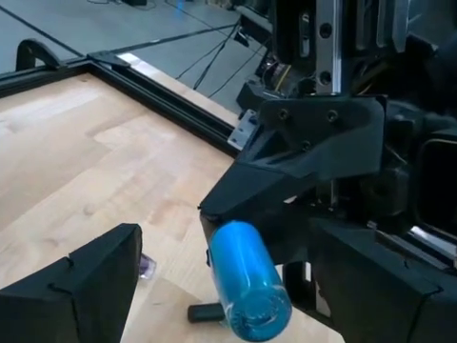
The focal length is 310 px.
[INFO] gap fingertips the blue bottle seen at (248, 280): 3.0 cm
